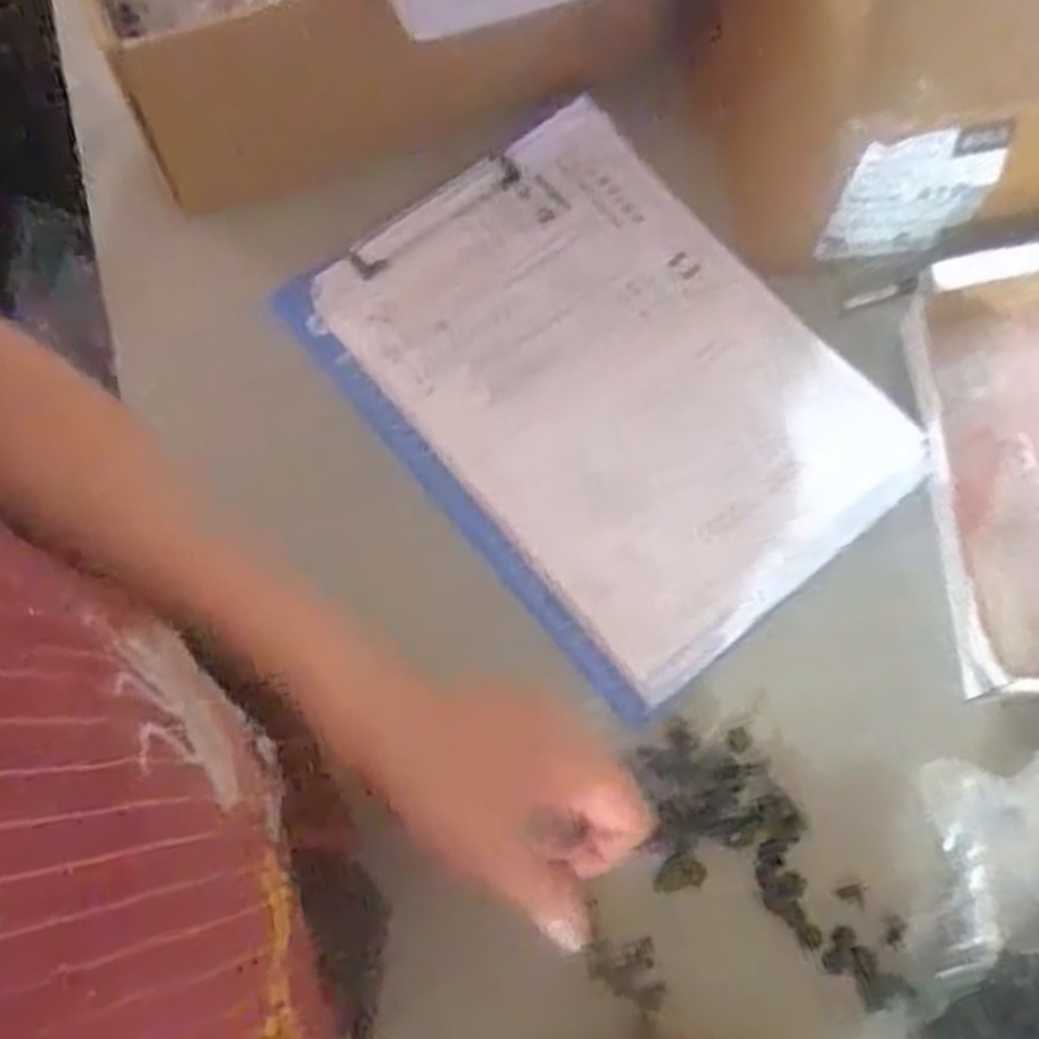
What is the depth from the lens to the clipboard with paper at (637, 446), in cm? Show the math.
Edges: (441, 188), (787, 596)
Actual size across the line of sight ≈ 29.5 cm
Apparent size = √((787 − 441)² + (596 − 188)²) = 535 px
Focal length ≈ 1030 px
Distance = focal length × actual size ÷ apparent size = 1030 × 29.5 ÷ 535 = 56.8 cm
